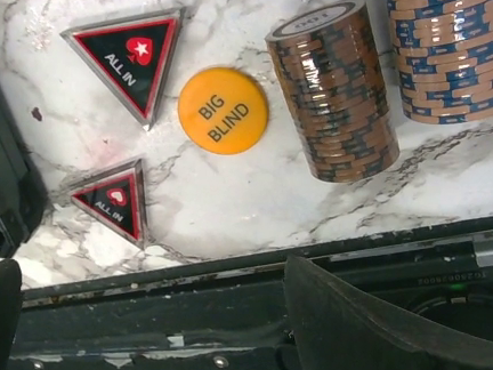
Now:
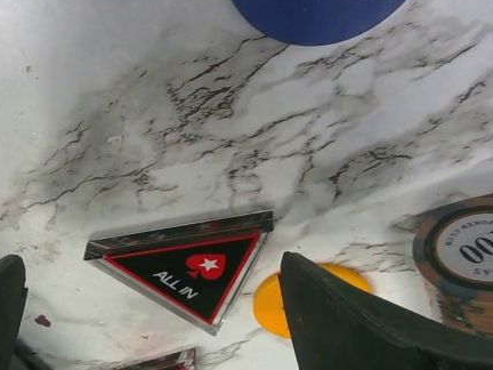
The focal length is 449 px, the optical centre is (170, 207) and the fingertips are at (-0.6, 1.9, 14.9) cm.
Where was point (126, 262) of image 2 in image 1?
[88, 41]
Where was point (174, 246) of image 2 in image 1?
[117, 27]
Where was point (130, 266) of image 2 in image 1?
[90, 46]
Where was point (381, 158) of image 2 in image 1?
out of view
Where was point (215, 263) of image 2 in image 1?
[145, 47]
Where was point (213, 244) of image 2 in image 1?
[143, 27]
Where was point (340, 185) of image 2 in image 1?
out of view
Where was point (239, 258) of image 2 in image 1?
[160, 44]
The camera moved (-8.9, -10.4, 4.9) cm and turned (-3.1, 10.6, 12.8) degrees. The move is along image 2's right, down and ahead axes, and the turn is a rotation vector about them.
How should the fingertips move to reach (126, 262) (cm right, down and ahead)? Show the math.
Same point in image 1: (88, 41)
Lens distortion: small
Without the rotation = (88, 41) rotated by (3.1, -10.6, -12.8) degrees = (-46, 36)
Shift in y = 36 - 262 = -226 px
Pixels from centre = 36 - 207 = -171 px
Depth = (focal length * move down - pixels from centre * move ahead) / shift = (449 * (-10.4) - (-171) * 4.9) / (-226) = (-4669.6 - (-837.9)) / (-226) = -3831.7 / (-226) = 17.0 cm
Right of the camera = (x - centre x) * depth / focal length = (126 - 170) * 17.0 / 449 = -1.7 cm
Down from the camera = (y - centre y) * depth / focal length = (262 - 207) * 17.0 / 449 = 2.1 cm
Offset = (right, down, depth) - fingertips = (-1.7, 2.1, 17.0) - (-0.6, 1.9, 14.9) = (-1.1, 0.2, 2.1) cm
Between the fingers? maybe
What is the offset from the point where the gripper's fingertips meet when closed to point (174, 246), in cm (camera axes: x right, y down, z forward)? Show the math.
Same point in image 1: (117, 27)
Lens distortion: small
Without the rotation = (117, 27) rotated by (3.1, -10.6, -12.8) degrees = (-17, 16)
Shift in y = 16 - 246 = -230 px
Pixels from centre = 16 - 207 = -191 px
Depth = (focal length * move down - pixels from centre * move ahead) / shift = (449 * (-10.4) - (-191) * 4.9) / (-230) = (-4669.6 - (-935.9)) / (-230) = -3733.7 / (-230) = 16.2 cm
Right of the camera = (x - centre x) * depth / focal length = (174 - 170) * 16.2 / 449 = 0.1 cm
Down from the camera = (y - centre y) * depth / focal length = (246 - 207) * 16.2 / 449 = 1.4 cm
Offset = (right, down, depth) - fingertips = (0.1, 1.4, 16.2) - (-0.6, 1.9, 14.9) = (0.7, -0.5, 1.3) cm
Between the fingers? maybe
